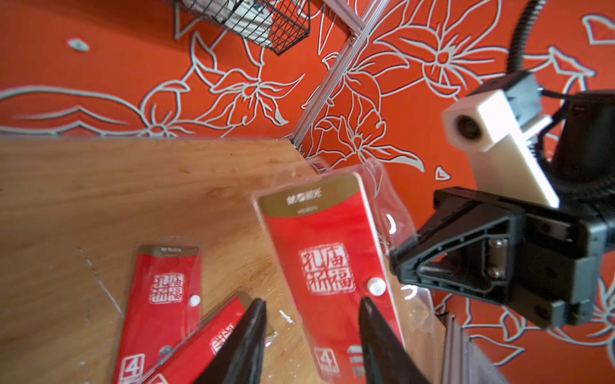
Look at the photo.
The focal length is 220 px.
Q: Estimate the true distance between point [485, 323] and point [474, 14]. Give it in centimetres. Just the number.
A: 73.9
Q: Estimate the true distance between point [225, 149] and point [358, 222]. Give it in centimetres. Just the number.
A: 49.8
Q: Estimate the true distance between point [101, 365] and point [451, 280]. Give it in centimetres. Just the number.
A: 33.3
